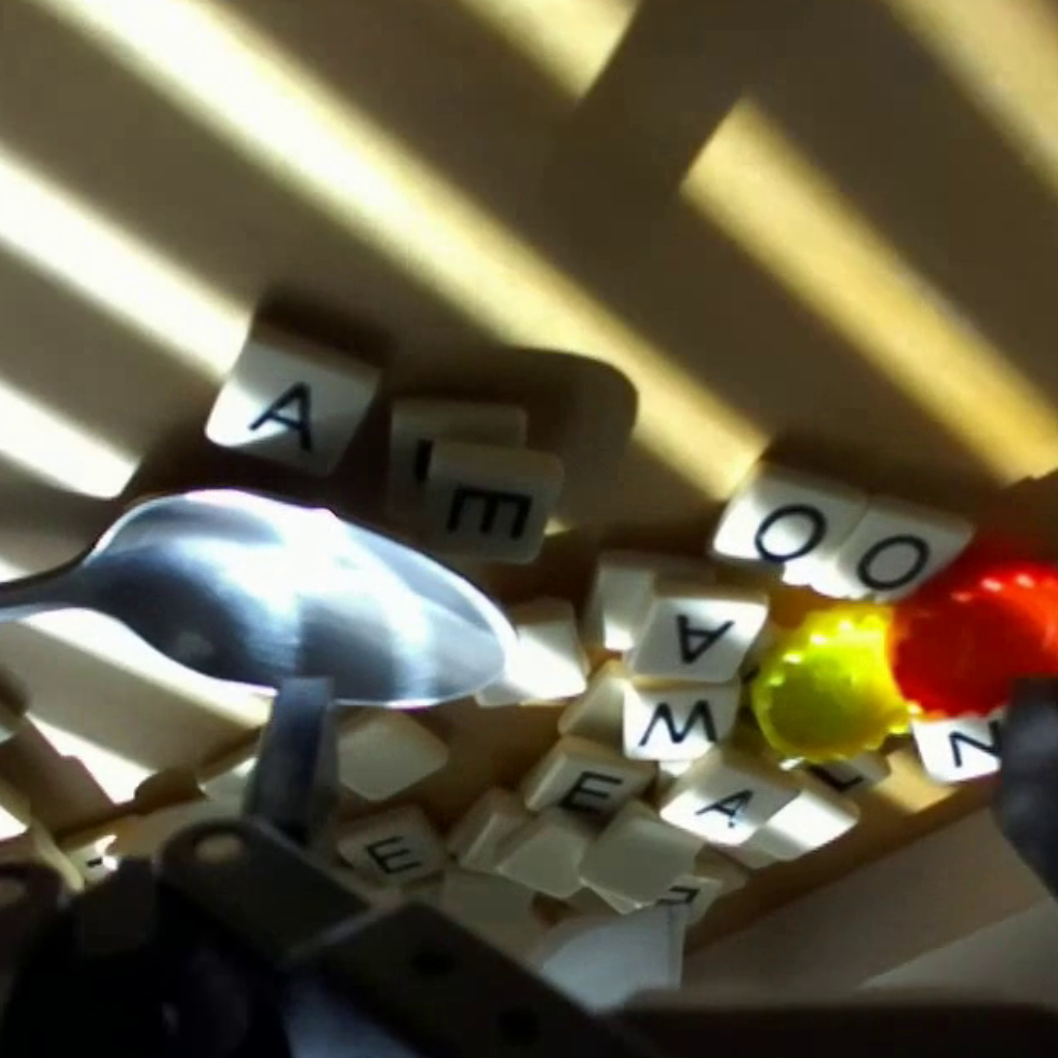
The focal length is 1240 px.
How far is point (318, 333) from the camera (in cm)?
16.5
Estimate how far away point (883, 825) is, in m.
0.246
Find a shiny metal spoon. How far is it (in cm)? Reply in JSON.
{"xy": [267, 593], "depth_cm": 18.1}
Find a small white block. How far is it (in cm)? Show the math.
Pixel: (491, 483)
Opposite edges: (426, 494), (552, 510)
Size in pixels = sqrt((552 - 426)^2 + (510 - 494)^2) = 127 px
Real size: about 1.8 cm
Depth = focal length * real size / size in pixels = 1240 * 1.8 / 127 = 17.6 cm
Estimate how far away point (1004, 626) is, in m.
0.195
